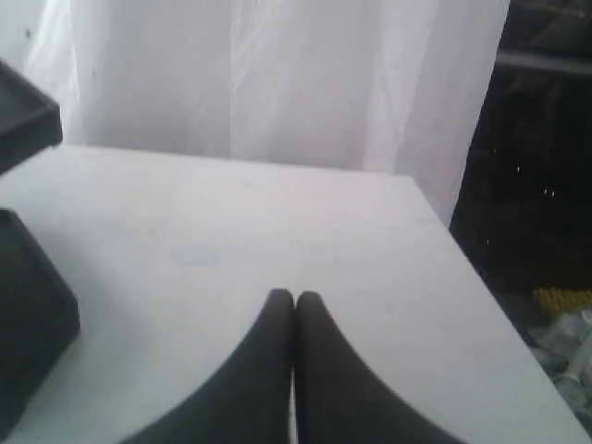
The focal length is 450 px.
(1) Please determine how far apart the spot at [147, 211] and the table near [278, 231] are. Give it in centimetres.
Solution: approx. 15.7cm
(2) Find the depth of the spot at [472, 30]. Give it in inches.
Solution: approx. 25.6in
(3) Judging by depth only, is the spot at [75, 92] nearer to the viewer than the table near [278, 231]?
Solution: no
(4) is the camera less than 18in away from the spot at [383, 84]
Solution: no
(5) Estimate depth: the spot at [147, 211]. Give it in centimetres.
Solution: approx. 53.3cm
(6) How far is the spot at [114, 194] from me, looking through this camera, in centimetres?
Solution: approx. 56.3cm
